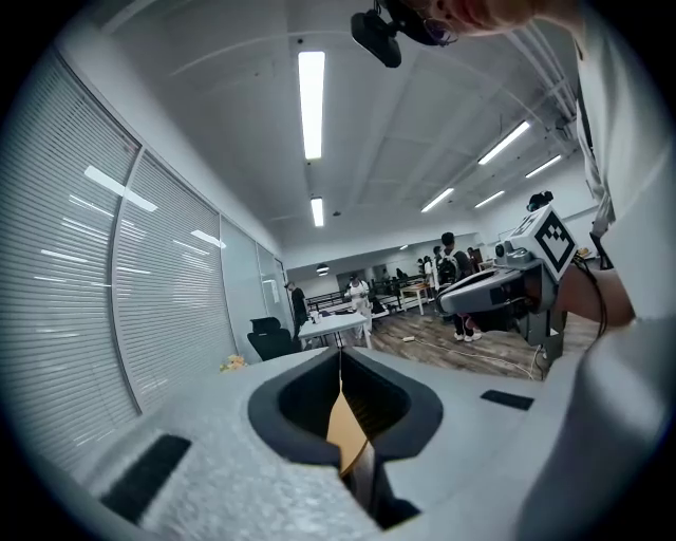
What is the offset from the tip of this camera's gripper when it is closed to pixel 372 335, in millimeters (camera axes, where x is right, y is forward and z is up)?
(765, 3353, -1472)

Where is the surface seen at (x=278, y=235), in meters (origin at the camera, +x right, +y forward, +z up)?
(-1.784, 4.493, 1.012)

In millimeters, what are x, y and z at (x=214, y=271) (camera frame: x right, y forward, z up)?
(-1211, 1334, -18)

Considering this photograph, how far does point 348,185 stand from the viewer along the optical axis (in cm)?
372.0

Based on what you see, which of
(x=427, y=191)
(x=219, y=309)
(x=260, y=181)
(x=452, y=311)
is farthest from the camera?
(x=427, y=191)

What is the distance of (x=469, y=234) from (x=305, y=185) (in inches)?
247.56

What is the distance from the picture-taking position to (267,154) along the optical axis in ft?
7.196

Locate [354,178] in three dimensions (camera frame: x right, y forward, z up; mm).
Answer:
(373, 3479, 2173)

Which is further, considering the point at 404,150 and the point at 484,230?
the point at 484,230

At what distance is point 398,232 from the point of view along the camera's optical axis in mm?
4991

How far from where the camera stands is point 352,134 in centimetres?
226.9

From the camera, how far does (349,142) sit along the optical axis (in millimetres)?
2427

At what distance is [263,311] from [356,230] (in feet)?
11.744

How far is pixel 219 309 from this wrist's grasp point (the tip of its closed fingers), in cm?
166.8

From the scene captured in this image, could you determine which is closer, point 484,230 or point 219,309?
point 219,309

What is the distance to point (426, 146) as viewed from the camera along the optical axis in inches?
103.84

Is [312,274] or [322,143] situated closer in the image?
[322,143]

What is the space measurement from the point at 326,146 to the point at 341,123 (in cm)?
51.5

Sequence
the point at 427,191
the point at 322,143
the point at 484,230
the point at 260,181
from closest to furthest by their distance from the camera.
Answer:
the point at 322,143 → the point at 260,181 → the point at 427,191 → the point at 484,230

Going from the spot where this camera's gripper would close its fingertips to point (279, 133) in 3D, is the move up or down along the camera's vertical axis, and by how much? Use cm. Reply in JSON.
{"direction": "up", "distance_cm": 208.4}

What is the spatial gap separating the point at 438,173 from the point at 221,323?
5.542m

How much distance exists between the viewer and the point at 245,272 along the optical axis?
2039 mm

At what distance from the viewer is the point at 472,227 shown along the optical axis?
5207mm

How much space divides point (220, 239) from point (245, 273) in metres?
0.652

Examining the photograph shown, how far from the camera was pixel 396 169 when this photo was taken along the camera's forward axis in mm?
3360

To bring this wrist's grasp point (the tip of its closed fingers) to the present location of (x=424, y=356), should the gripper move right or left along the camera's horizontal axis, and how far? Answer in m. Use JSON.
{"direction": "right", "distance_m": 1.238}

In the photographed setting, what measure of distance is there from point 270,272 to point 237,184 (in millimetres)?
1817
